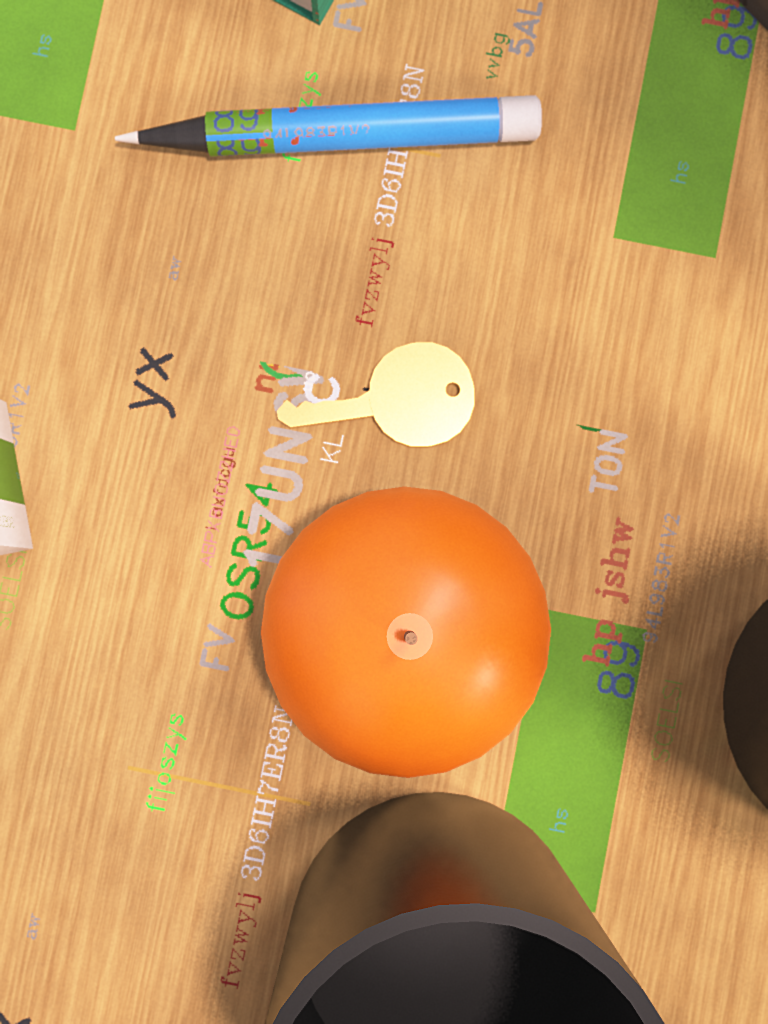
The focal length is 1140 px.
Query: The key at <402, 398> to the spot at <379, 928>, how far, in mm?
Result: Best guess: 147 millimetres.
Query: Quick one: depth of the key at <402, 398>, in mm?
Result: Looks like 300 millimetres.
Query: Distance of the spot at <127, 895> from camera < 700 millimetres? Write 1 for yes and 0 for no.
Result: 1
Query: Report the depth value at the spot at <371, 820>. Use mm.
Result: Roughly 280 millimetres from the viewpoint.
